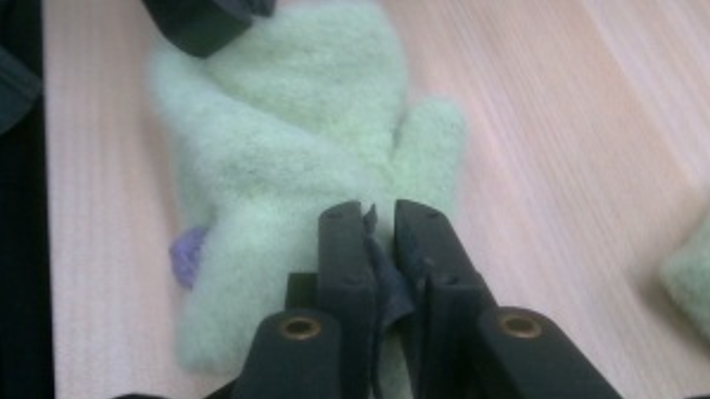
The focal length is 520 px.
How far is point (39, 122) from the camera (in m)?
0.258
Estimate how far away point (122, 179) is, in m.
0.157
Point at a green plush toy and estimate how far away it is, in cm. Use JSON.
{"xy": [300, 134], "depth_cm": 11.9}
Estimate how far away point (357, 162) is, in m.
0.127
